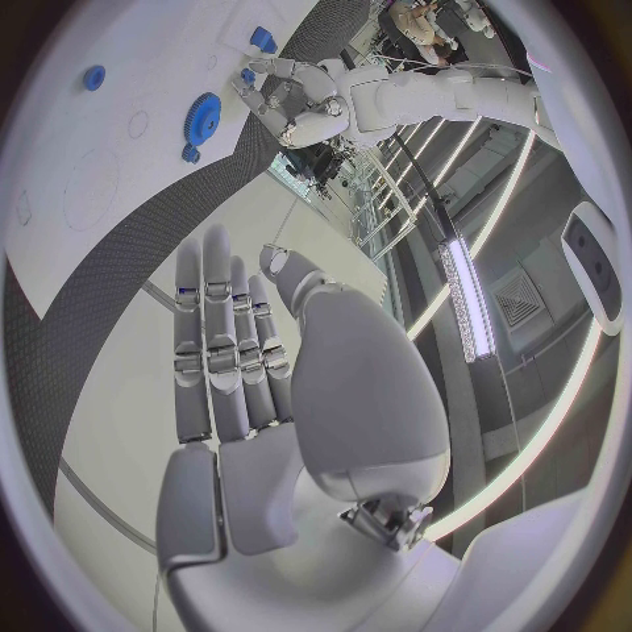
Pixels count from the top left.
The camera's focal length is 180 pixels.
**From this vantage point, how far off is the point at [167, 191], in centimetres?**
About 17.9 centimetres from the camera.

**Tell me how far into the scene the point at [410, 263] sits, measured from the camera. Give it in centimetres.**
About 218.1 centimetres from the camera.

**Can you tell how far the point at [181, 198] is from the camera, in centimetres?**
Close to 22.2 centimetres.

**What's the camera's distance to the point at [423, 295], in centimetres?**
About 190.5 centimetres.

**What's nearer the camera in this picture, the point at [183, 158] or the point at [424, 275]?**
The point at [183, 158] is in front.

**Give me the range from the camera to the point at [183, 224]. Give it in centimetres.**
It's roughly 27.8 centimetres from the lens.

